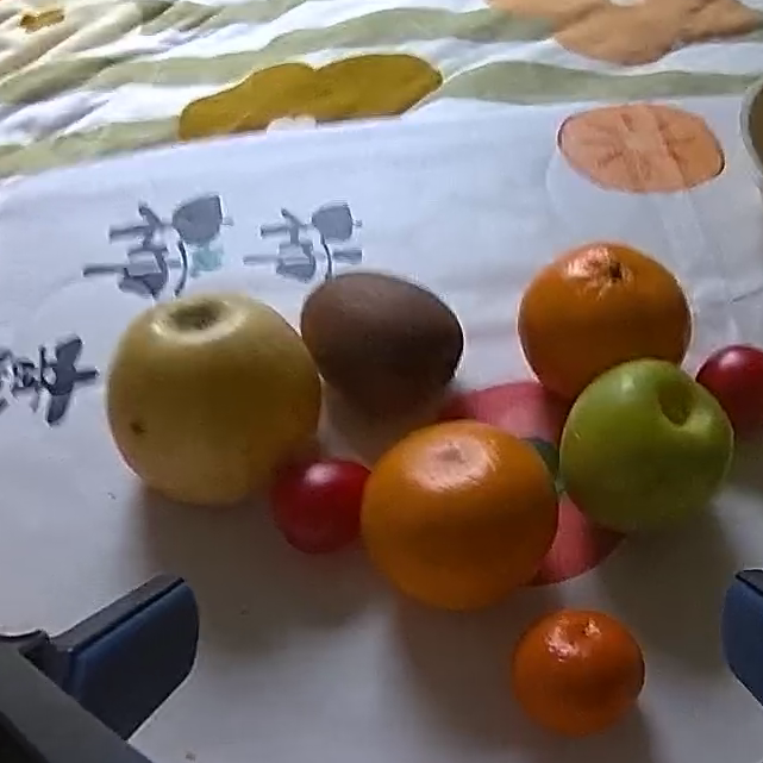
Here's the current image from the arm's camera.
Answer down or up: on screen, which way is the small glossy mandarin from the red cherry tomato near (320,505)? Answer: Down.
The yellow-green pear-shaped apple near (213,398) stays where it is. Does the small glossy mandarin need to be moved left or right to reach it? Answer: Left.
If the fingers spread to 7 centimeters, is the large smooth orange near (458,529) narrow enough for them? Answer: Yep.
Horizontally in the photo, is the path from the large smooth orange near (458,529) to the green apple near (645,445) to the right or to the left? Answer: Right.
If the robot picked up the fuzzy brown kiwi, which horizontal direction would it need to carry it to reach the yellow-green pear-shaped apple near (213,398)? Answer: Left.
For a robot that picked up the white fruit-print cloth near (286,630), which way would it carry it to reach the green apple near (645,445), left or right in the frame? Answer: Right.
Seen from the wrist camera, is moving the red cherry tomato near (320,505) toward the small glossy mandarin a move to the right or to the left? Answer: Right.
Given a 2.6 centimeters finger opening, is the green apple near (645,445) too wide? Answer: Yep.
